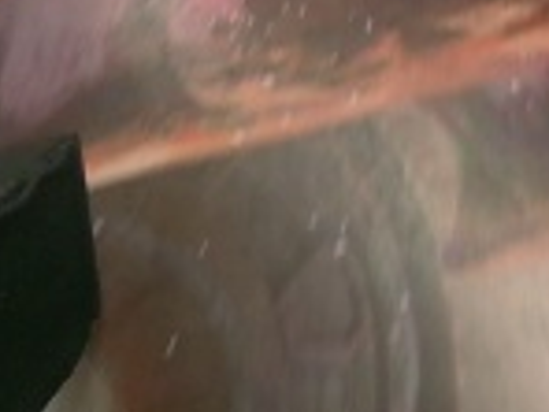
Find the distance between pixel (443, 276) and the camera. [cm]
I'd say 9.9 cm.
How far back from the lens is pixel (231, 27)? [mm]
About 114 mm.
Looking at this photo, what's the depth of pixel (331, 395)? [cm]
Estimated at 9.4 cm.
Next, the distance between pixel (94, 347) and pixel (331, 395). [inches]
Somewhere around 1.0 in.
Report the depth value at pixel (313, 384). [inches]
Around 3.7 in.
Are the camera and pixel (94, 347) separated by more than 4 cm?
yes
